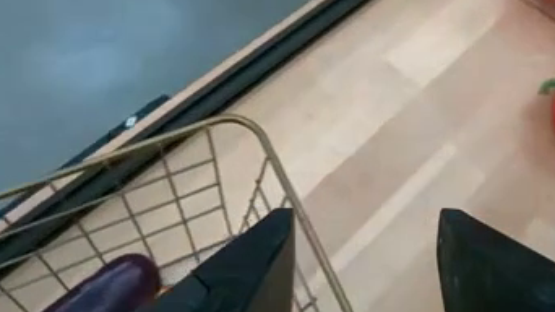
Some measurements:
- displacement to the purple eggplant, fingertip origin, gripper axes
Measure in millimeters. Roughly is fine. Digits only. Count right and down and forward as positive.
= [-148, 143, 173]
